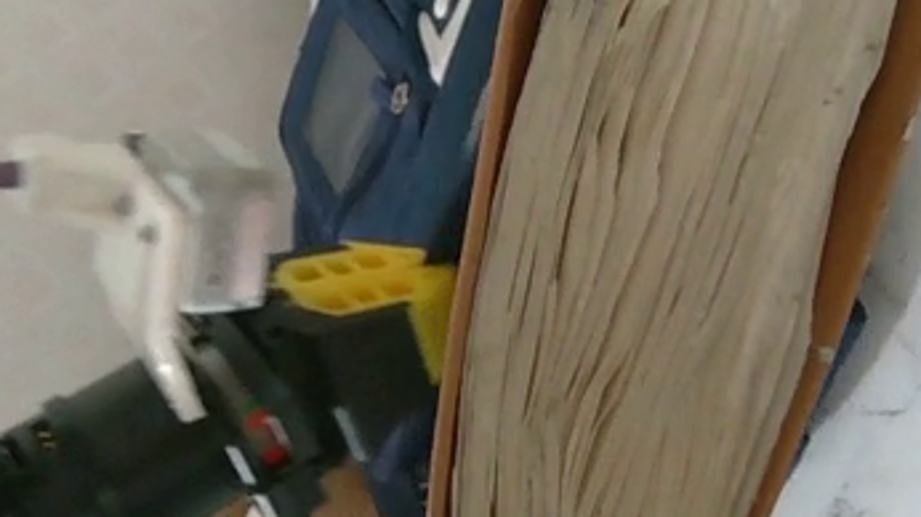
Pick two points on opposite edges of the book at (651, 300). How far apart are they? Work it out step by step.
Actual size ≈ 2.3 cm
Edge pixels: (467, 254), (828, 346)
Size in pixels = √((828 - 467)² + (346 - 254)²) = 373 px
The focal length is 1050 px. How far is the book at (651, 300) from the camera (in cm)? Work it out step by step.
Depth = focal length · actual size / size in pixels = 1050 · 2.3 / 373 = 6.5 cm
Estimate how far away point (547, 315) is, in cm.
6.3
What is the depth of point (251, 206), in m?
0.29
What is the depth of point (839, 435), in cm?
35.0
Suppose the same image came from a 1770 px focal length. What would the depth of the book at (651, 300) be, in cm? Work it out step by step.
Depth = focal length · actual size / size in pixels = 1770 · 2.3 / 373 = 10.9 cm
